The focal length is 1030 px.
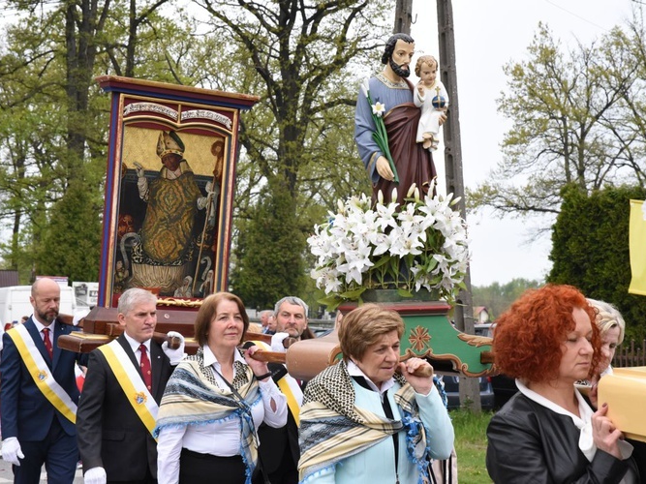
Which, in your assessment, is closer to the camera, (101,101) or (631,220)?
(631,220)

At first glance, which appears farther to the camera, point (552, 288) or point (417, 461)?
point (417, 461)

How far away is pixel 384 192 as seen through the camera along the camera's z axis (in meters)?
6.11

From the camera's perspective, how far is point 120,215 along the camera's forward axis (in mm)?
8424

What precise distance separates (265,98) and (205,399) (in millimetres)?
23828

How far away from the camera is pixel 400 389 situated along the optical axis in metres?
4.04

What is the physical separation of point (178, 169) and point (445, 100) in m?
3.17

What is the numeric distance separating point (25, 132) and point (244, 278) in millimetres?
7566

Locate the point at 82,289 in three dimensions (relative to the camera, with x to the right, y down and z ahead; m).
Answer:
(-6.54, 1.31, 28.05)

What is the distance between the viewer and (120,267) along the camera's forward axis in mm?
8478

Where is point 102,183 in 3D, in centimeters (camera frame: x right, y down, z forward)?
(-642, -170, 2998)

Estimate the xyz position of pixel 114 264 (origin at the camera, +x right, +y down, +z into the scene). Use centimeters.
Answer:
(-171, 19, 844)

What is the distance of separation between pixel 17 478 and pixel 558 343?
197 inches

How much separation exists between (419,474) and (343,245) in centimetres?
183

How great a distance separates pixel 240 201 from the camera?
30.3 metres

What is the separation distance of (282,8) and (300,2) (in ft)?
1.68

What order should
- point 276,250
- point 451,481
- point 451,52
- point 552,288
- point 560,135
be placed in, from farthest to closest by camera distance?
point 560,135 → point 276,250 → point 451,52 → point 451,481 → point 552,288

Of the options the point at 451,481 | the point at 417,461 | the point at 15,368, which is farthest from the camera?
the point at 15,368

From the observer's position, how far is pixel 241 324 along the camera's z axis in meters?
5.09

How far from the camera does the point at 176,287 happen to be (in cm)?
875

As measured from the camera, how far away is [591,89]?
31598mm

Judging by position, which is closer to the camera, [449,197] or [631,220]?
[631,220]

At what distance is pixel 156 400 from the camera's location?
5972 millimetres
